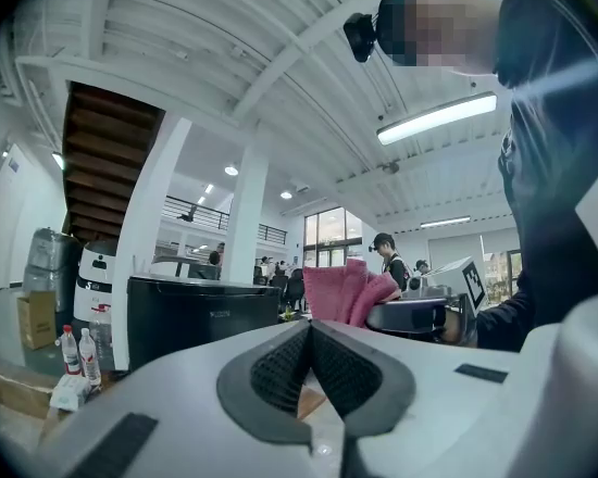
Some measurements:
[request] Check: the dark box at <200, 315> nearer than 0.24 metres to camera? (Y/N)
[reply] N
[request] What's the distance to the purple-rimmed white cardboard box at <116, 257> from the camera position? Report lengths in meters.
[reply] I can't find the purple-rimmed white cardboard box in this picture.
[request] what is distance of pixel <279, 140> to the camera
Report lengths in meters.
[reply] roughly 1.84 metres
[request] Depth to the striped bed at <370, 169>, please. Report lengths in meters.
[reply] I don't see a striped bed.
